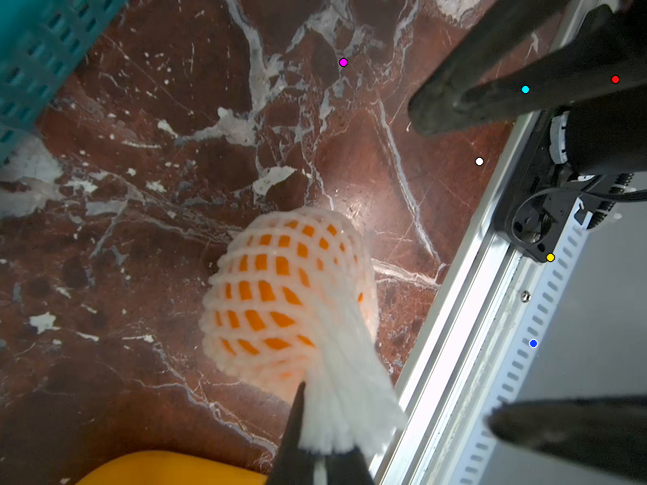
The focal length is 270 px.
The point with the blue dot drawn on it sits 0.259 m from the camera.
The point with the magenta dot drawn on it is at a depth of 0.168 m.
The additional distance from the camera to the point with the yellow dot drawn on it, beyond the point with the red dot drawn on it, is 0.166 m.
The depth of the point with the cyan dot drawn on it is 0.080 m.
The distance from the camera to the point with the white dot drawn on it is 0.214 m.
